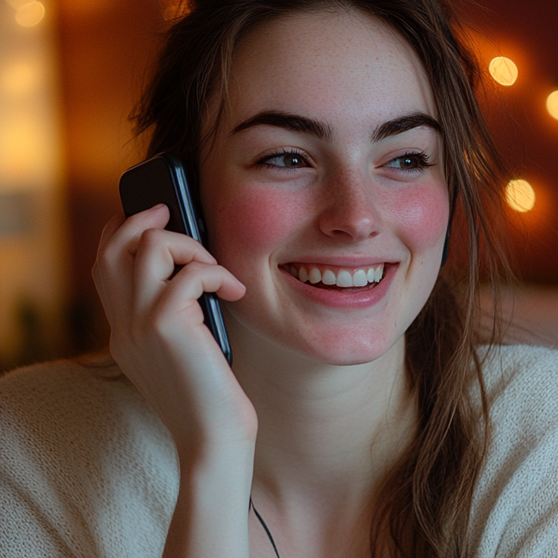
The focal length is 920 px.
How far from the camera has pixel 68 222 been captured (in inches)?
139

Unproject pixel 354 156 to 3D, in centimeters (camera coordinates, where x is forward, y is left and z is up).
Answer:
(102, -8, 14)

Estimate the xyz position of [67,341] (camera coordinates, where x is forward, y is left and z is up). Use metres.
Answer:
(3.31, 0.75, -0.22)

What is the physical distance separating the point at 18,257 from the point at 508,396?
8.43 ft

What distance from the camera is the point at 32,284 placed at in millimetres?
3432

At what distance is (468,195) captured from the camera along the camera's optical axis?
1.14m

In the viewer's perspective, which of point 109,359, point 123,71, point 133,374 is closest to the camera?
point 133,374

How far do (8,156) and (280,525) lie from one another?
2.53 m

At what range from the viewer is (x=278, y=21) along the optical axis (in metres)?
1.10

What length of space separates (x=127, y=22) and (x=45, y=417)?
2.39m

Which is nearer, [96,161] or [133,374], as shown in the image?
[133,374]

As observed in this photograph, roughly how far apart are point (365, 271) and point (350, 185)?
0.10 metres

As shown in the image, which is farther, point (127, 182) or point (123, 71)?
point (123, 71)

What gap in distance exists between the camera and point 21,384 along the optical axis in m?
1.20

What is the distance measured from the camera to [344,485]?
1182mm

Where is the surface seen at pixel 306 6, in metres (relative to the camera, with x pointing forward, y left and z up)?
(1.11, -0.03, 0.33)

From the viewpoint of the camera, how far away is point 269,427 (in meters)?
1.16

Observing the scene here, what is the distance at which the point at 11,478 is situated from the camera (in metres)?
1.12

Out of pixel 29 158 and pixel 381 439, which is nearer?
pixel 381 439

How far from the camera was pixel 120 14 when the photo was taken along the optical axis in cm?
328

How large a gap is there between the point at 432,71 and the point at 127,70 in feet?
7.69

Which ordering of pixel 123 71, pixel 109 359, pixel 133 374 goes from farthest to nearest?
pixel 123 71 > pixel 109 359 > pixel 133 374

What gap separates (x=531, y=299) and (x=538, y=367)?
3.90 feet
